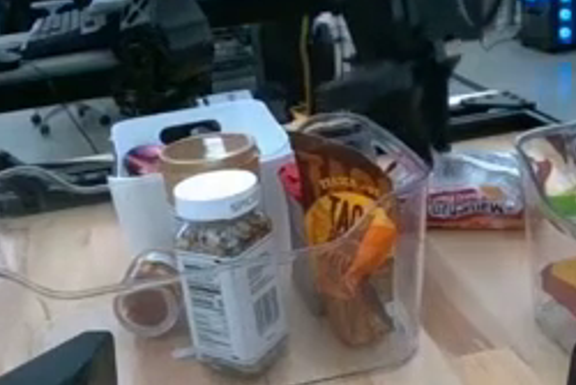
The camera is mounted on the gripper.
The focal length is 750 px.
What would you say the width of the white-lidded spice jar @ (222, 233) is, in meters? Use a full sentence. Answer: A gripper closing on the white-lidded spice jar @ (222, 233) needs an opening of about 0.046 meters.
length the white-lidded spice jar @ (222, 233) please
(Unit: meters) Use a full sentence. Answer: Judging from the image, the white-lidded spice jar @ (222, 233) is about 0.110 meters long.
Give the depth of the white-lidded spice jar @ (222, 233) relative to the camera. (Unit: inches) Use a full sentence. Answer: The white-lidded spice jar @ (222, 233) has a depth from the camera of 15.3 inches.
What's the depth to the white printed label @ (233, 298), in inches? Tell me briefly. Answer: The depth of the white printed label @ (233, 298) is 15.3 inches.
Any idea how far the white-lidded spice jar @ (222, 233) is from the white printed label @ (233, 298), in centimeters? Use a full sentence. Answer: Taking depth into account, the white-lidded spice jar @ (222, 233) and the white printed label @ (233, 298) are 3.4 centimeters apart.
